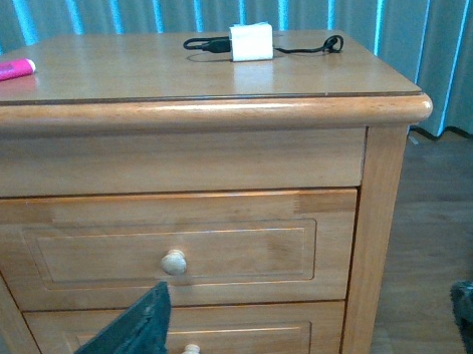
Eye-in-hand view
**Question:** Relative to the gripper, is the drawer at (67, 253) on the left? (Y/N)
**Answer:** Y.

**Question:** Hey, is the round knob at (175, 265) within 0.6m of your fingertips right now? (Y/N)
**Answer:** Y.

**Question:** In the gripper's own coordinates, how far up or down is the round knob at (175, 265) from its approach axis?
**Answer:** 18cm down.

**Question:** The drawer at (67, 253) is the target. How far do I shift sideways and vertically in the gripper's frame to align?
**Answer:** 22cm left; 18cm down.

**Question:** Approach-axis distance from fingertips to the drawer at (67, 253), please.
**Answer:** ~25cm.

